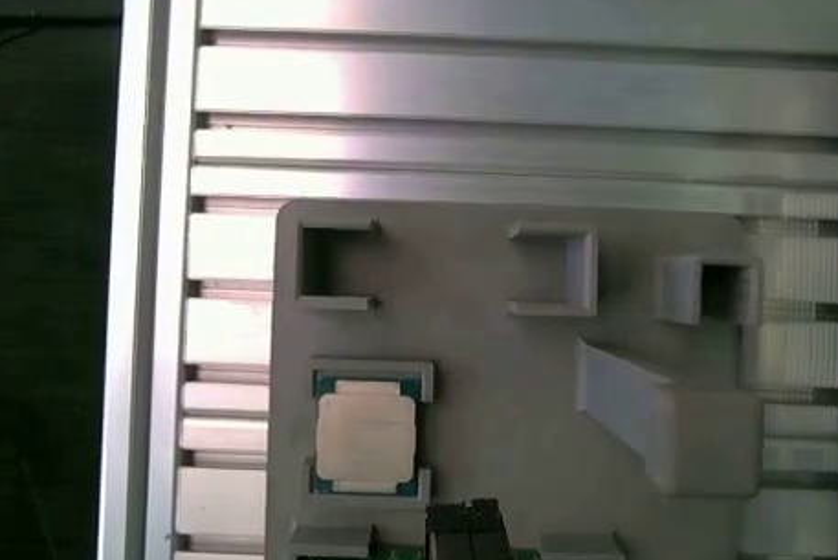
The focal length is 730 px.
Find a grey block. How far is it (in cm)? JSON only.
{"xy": [695, 436], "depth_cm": 19.6}
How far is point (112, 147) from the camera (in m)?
1.215
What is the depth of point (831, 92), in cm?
34.6
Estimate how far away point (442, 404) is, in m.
0.336
